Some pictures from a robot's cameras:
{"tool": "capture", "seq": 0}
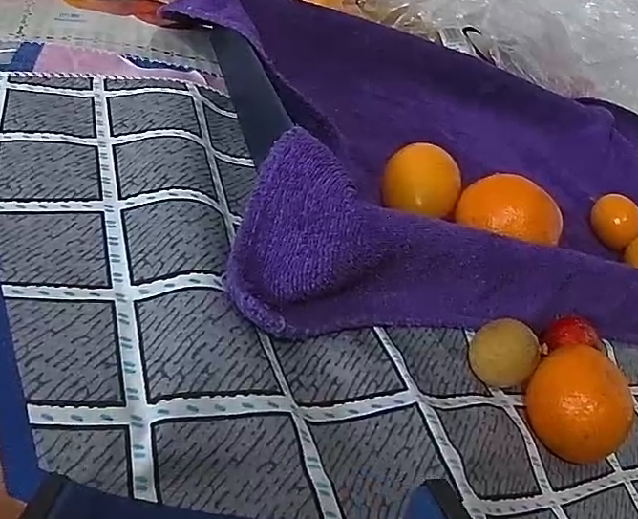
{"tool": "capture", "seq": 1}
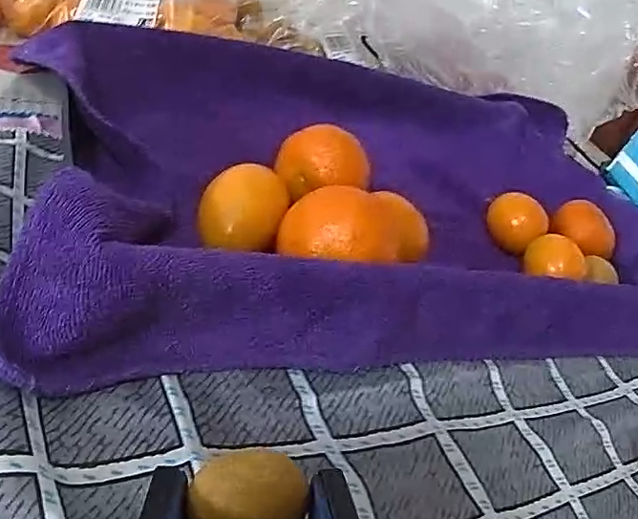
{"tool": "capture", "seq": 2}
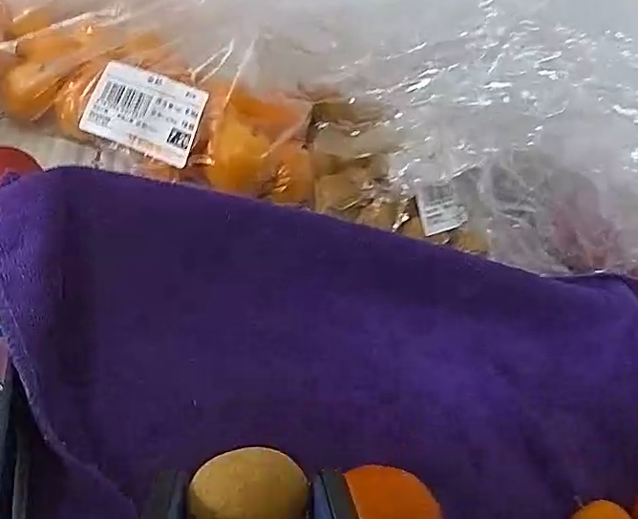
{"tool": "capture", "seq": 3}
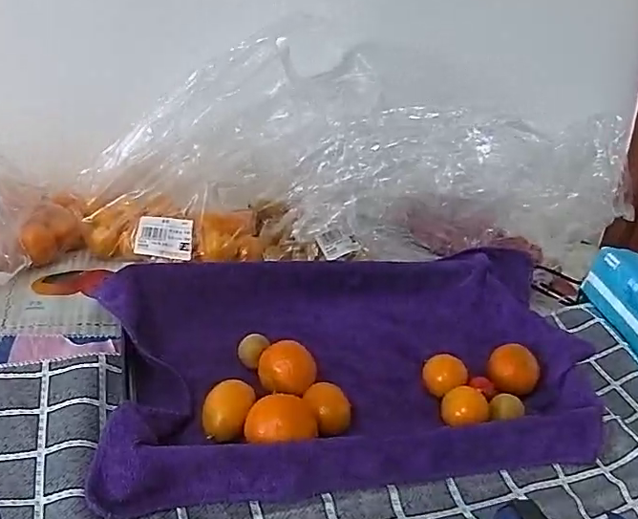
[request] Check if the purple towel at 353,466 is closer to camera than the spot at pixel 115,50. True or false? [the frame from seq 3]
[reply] true
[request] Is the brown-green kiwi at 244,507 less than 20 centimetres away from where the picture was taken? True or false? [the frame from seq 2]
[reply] true
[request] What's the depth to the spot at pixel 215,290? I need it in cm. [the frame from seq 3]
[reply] roughly 46.9 centimetres
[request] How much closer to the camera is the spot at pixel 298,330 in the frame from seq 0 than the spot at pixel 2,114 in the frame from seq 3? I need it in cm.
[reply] 35.8 centimetres
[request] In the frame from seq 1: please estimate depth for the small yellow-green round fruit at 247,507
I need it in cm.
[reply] roughly 10.2 centimetres
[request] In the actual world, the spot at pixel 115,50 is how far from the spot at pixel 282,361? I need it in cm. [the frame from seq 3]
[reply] roughly 36.3 centimetres
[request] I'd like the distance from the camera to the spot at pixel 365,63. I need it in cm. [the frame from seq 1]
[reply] roughly 40.7 centimetres
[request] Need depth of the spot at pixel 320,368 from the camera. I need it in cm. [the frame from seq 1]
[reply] roughly 18.7 centimetres
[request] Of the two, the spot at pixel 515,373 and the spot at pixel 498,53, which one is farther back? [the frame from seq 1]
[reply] the spot at pixel 498,53
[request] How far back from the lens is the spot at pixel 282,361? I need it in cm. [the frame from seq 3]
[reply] roughly 37.5 centimetres
